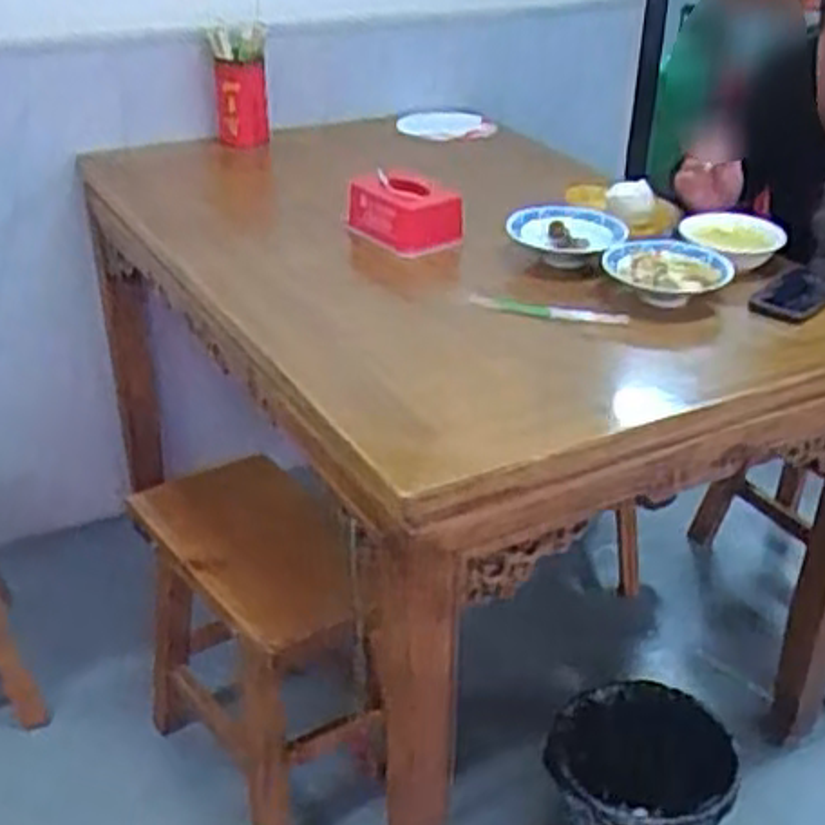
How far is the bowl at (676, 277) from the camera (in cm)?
149.2
